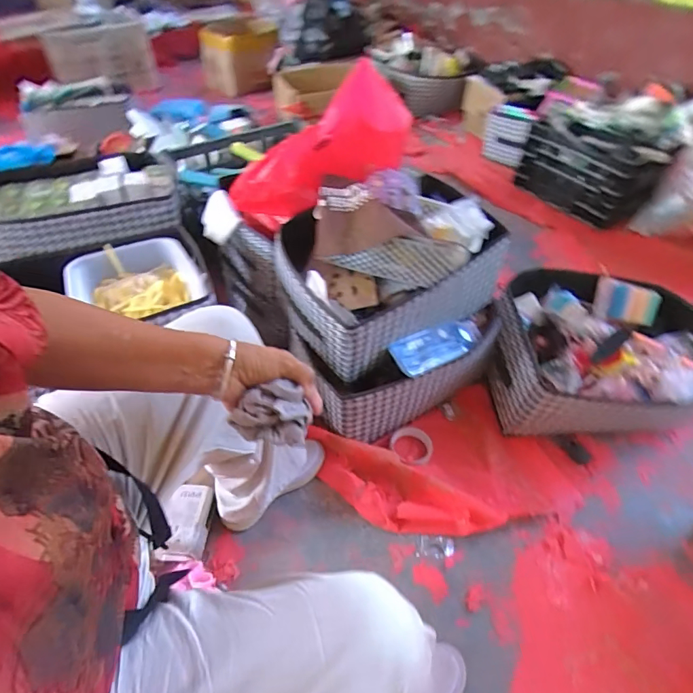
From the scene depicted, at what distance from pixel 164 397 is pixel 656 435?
0.992 meters

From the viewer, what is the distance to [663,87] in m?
1.672

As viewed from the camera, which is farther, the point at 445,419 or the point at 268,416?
the point at 445,419

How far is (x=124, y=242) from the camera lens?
2.885 ft

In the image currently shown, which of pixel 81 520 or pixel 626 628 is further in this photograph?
pixel 626 628

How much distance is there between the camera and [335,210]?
0.809m

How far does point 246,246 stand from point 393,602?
768 mm

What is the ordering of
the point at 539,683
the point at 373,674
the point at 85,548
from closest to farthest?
1. the point at 85,548
2. the point at 373,674
3. the point at 539,683

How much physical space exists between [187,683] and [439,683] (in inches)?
18.64

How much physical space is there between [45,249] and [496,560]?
1.071 metres

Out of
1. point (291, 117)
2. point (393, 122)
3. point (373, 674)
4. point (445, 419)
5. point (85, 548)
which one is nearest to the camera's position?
point (85, 548)

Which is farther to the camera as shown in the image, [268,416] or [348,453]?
[348,453]

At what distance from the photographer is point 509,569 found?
75.9 cm

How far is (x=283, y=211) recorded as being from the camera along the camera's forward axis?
82.2 centimetres

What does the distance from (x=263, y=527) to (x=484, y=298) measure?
2.113 feet

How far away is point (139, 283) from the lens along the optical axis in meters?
0.840

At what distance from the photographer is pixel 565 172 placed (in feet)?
5.013

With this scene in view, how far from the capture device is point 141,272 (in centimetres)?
88.0

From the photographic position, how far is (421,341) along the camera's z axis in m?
0.854

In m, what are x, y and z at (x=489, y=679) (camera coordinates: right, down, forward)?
(0.216, 0.506, 0.659)

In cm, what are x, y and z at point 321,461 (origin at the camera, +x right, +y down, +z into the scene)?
(-5.2, 23.0, 86.7)

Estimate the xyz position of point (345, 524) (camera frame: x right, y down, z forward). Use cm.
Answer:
(-0.3, 33.4, 81.4)

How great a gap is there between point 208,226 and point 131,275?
207 mm
